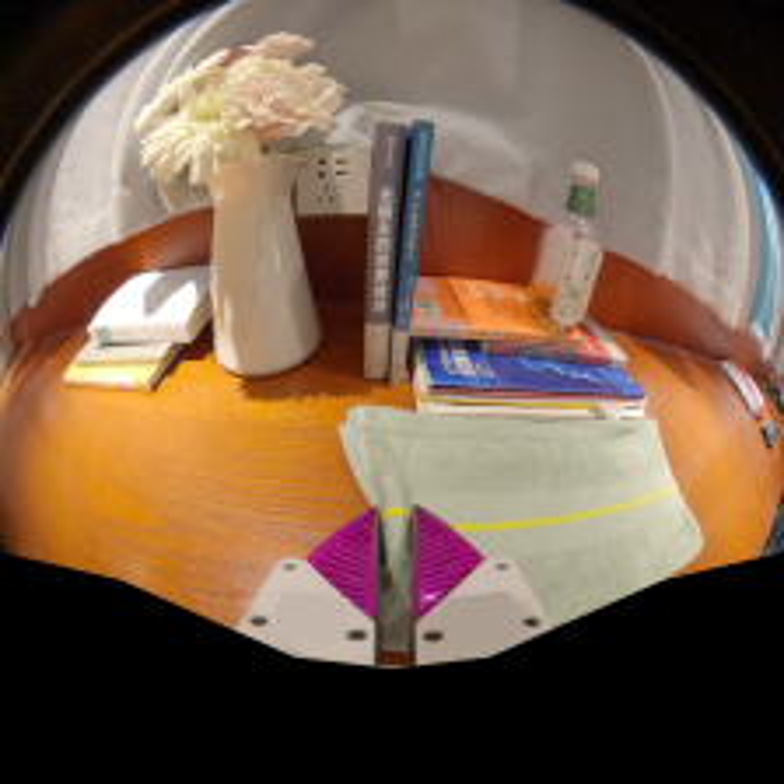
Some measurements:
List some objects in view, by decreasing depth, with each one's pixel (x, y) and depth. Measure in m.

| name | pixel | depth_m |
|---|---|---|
| orange book | [442, 306] | 0.332 |
| blue paperback book | [449, 362] | 0.297 |
| white power outlet | [334, 180] | 0.289 |
| white vase | [264, 316] | 0.275 |
| clear plastic bottle | [568, 264] | 0.250 |
| gray book | [390, 138] | 0.161 |
| blue upright book | [421, 134] | 0.157 |

